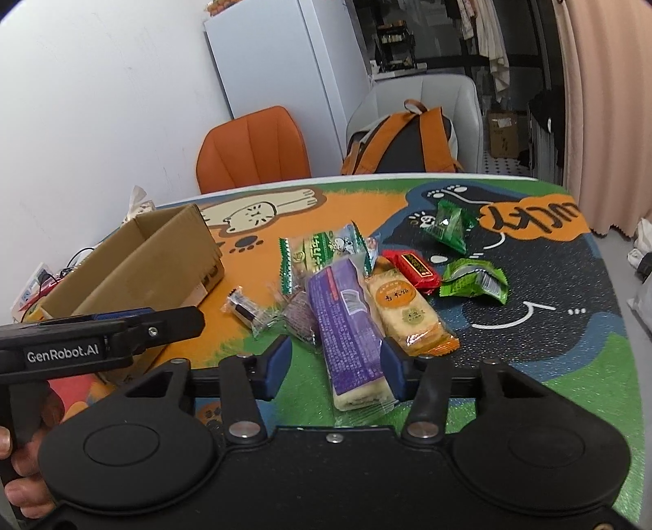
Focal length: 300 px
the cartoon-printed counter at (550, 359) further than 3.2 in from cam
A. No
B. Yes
B.
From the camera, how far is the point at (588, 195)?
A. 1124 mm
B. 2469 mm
A.
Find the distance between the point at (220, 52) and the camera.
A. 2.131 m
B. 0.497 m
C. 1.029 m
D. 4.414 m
C.
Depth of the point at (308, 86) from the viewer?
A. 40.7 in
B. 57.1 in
A.
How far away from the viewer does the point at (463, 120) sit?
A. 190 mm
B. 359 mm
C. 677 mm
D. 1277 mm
C.
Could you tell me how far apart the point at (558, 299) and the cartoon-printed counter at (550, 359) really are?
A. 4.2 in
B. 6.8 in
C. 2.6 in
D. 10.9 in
C.
